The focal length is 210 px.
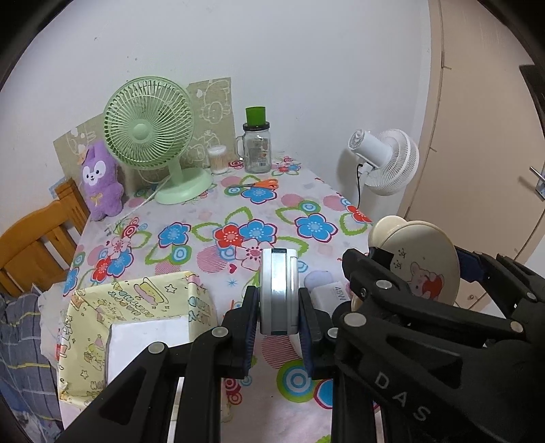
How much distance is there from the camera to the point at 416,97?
0.736m

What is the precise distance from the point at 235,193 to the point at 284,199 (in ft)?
0.404

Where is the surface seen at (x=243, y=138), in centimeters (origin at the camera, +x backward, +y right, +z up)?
(-51.9, -8.4, 27.0)

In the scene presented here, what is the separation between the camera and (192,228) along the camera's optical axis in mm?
415

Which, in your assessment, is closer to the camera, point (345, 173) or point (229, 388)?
point (229, 388)

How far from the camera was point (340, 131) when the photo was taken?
0.750m

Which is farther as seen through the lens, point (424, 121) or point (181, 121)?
point (424, 121)

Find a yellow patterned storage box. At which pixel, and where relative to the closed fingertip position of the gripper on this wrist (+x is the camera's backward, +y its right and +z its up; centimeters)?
[136, 327], offset (-11.0, -20.3, -9.7)

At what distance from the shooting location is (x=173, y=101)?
11.82 inches

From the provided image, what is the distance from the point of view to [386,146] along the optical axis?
65.8 centimetres

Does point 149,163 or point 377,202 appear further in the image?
point 377,202

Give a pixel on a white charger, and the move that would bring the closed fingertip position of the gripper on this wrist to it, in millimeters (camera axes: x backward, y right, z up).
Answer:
(332,295), offset (-137, 78, -42)

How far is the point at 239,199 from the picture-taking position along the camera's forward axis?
0.482m

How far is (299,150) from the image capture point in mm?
739

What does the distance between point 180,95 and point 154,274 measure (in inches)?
13.39

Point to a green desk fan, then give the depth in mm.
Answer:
(150, 136), 324 mm

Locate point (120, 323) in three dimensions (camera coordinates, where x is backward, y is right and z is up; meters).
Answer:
(-0.236, -0.235, -0.130)

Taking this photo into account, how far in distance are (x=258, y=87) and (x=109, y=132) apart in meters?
0.451

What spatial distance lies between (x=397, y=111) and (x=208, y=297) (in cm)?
111.6

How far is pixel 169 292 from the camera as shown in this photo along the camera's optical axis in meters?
0.218

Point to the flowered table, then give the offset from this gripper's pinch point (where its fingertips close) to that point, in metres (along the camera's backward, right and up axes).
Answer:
(238, 211), offset (-0.317, -0.077, 0.092)
